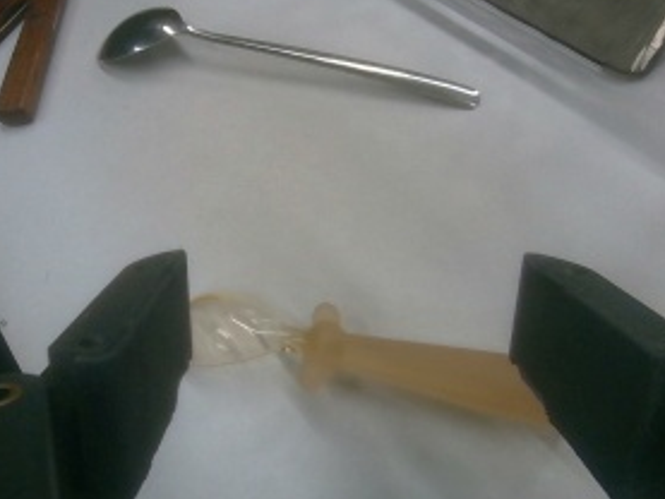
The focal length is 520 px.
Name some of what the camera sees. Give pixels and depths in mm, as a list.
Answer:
- pale plastic spoon (373, 358): 153 mm

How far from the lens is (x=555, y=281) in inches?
3.51

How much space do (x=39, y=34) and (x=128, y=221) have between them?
12.2 centimetres

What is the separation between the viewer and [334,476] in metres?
0.150

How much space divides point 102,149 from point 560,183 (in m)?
0.183

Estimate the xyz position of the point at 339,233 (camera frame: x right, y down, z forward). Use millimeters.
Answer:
(2, -6, 189)

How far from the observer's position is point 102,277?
187mm

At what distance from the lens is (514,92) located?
21.6 cm

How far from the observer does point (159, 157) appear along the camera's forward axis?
213 millimetres

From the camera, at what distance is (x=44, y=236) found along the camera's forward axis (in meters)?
0.197

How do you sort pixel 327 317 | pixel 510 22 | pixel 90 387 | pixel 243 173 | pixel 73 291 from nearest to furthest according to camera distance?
pixel 90 387
pixel 327 317
pixel 73 291
pixel 243 173
pixel 510 22

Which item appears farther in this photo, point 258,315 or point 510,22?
point 510,22

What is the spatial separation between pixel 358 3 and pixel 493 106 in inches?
3.47

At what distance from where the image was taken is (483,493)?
14.6 cm

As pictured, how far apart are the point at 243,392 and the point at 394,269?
2.55 inches

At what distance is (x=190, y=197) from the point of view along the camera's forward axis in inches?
7.93

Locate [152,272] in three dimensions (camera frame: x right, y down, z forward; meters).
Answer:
(-0.031, 0.004, 0.088)

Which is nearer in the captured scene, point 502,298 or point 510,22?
point 502,298
